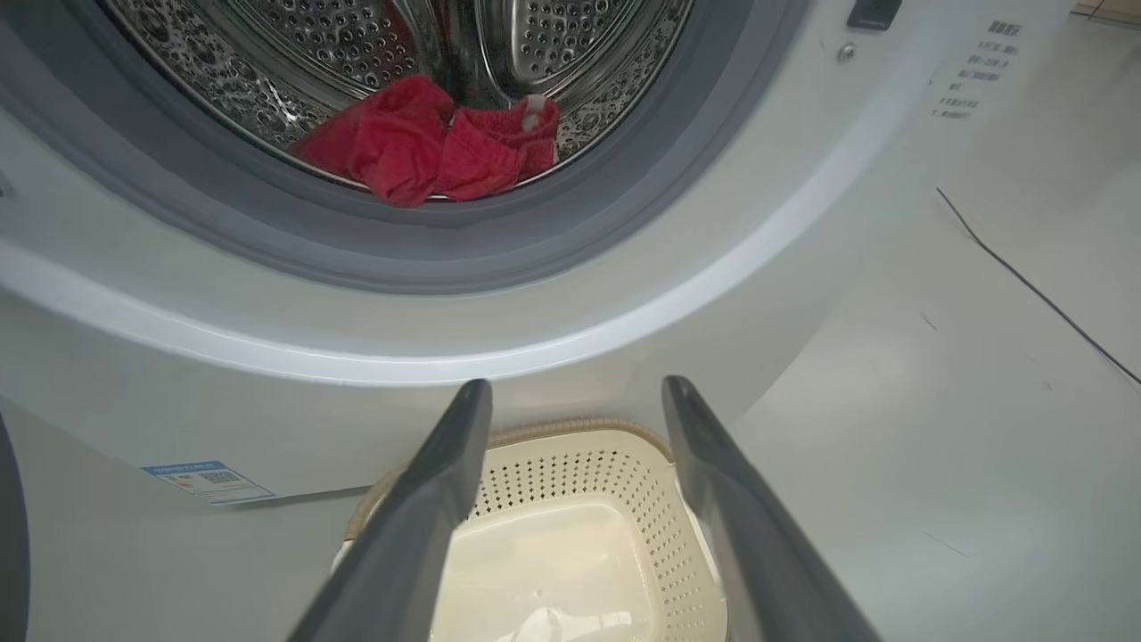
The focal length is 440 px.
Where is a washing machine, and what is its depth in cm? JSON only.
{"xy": [255, 317], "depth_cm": 25.7}
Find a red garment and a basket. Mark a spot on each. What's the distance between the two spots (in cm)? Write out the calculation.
Red garment: at (501, 141), depth ~ 28.9 cm
Basket: at (580, 563), depth ~ 43.1 cm
Gap across the image ~ 36.2 cm
Depth gap = 43.1 - 28.9 = 14.2 cm
Distance = sqrt(gap across the image**2 + depth gap**2) = sqrt(36.2**2 + 14.2**2) = 38.9 cm
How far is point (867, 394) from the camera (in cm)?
60.1
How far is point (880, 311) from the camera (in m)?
0.707
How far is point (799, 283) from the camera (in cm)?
30.4
